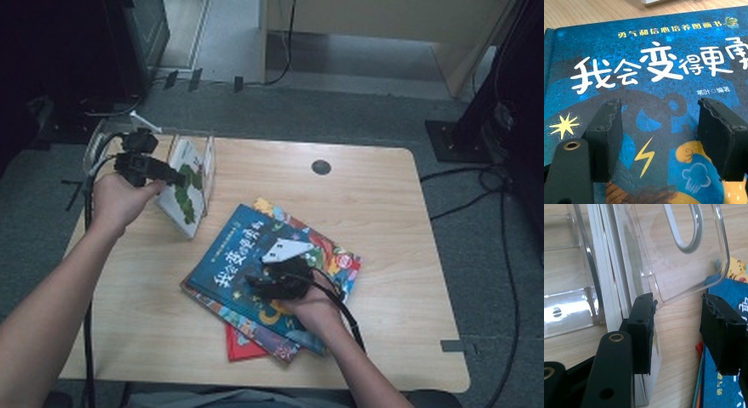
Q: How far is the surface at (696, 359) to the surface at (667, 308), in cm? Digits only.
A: 8.1
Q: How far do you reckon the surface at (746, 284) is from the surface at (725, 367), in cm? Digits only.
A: 21.6
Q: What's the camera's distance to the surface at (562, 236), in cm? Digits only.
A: 23.4
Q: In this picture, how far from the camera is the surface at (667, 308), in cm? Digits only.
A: 25.2
